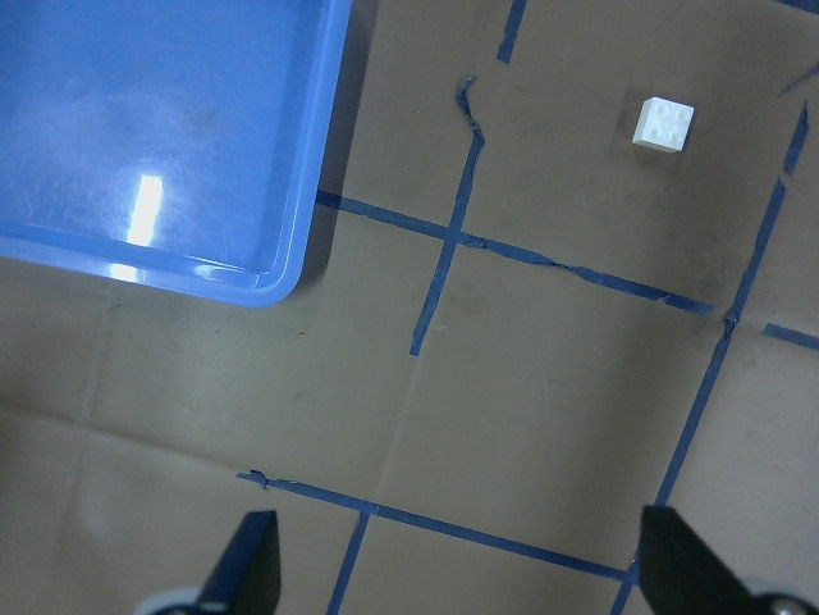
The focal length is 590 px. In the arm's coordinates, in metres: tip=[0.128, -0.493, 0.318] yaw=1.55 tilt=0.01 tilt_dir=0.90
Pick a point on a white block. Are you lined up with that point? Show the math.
White block: at (663, 122)
Spot straight below the gripper: (426, 340)
Error right in the picture ≈ 0.176 m
Error up in the picture ≈ 0.163 m
Picture right, in the arm's axes = (cos(yaw), sin(yaw)) = (cos(1.55), sin(1.55)) = (0.021, 1.000)
Picture up, in the arm's axes = (-sin(yaw), cos(yaw)) = (-1.000, 0.021)
Move = error right * picture right + error up * picture up = 0.176 * (0.021, 1.000) + 0.163 * (-1.000, 0.021) = (-0.159, 0.179) m
New position = tip + move = (0.128, -0.493) + (-0.159, 0.179) = (-0.031, -0.314) m
Distance to move = sqrt((-0.159)^2 + 0.179^2) = 0.239 m
Lined up (within 0.02 m)? 0.239 >= 0.02, so no
